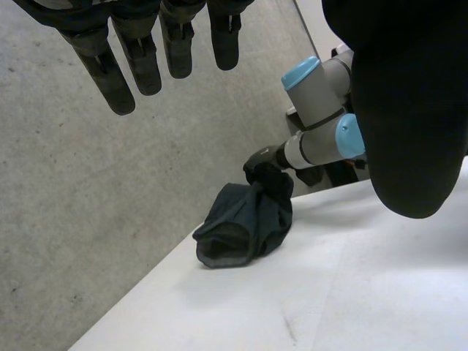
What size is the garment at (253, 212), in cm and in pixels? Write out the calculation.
Actual size ≈ 23.9 cm
Opposite edges: (218, 268), (280, 171)
Size in pixels = √((280 - 218)² + (268 - 171)²) = 115 px
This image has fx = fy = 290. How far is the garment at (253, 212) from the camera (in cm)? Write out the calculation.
Distance from the camera = focal length · actual size / size in pixels = 290 · 23.9 / 115 = 60.3 cm
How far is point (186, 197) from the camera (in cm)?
96.0
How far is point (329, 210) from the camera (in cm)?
60.1
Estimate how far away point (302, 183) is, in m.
1.656
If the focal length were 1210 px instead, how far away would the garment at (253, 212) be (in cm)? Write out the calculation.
Distance from the camera = focal length · actual size / size in pixels = 1210 · 23.9 / 115 = 251.5 cm
